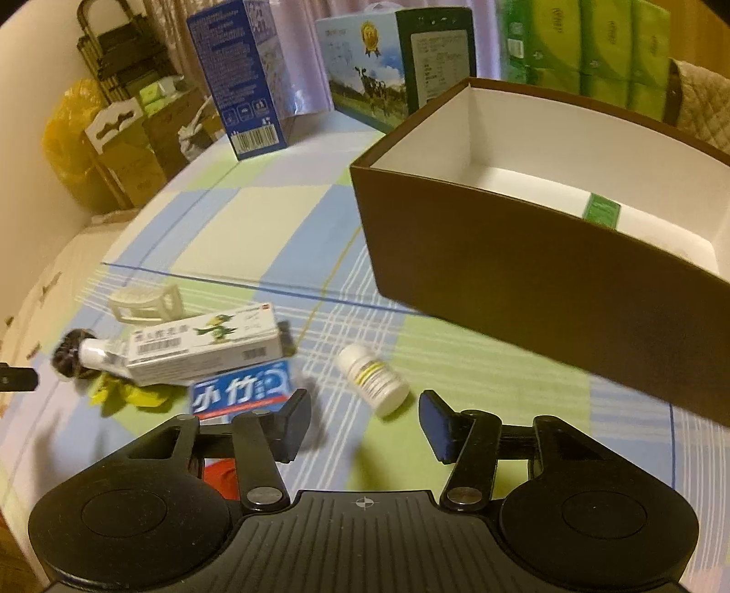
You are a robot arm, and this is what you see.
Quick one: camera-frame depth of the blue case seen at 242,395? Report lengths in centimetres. approx. 20.7 centimetres
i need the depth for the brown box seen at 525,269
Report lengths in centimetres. approx. 17.3 centimetres
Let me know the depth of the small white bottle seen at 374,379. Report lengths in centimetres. approx. 20.6 centimetres
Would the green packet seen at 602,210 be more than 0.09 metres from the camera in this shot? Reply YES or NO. YES
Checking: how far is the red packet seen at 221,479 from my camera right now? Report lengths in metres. approx. 0.180 metres
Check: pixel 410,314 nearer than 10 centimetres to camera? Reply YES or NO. NO
